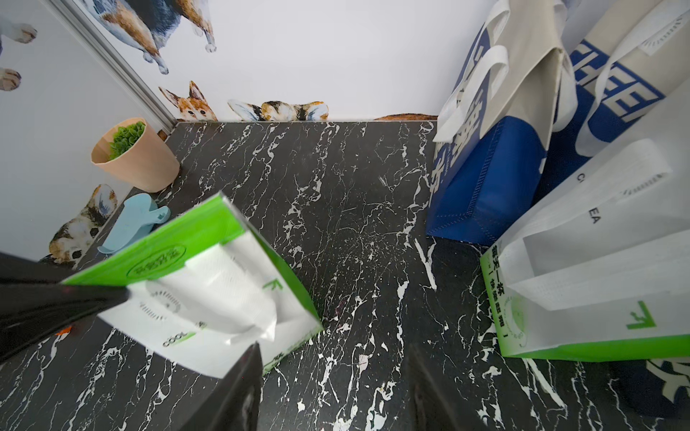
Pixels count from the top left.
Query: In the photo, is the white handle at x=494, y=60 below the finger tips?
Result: No.
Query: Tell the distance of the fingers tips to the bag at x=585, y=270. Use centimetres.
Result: From the end effector fingertips to the bag at x=585, y=270 it is 18.3 cm.
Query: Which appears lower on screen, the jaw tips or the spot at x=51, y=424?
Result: The spot at x=51, y=424 is lower in the image.
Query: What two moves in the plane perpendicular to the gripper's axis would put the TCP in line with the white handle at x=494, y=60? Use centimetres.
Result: The in-plane displacement from the gripper axis to the white handle at x=494, y=60 amounts to 13.9 cm right and 11.0 cm up.
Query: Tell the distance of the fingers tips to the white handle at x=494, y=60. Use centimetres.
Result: From the end effector fingertips to the white handle at x=494, y=60 it is 25.7 cm.
